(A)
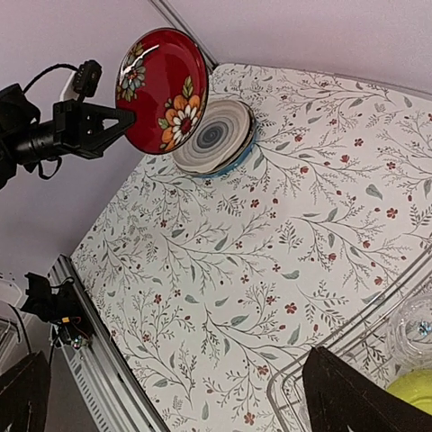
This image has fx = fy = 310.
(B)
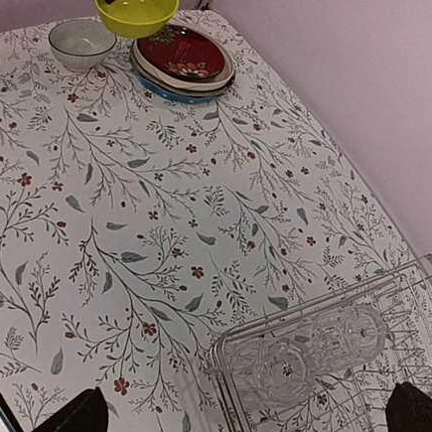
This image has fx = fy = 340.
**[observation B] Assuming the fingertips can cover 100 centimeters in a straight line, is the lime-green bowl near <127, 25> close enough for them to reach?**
yes

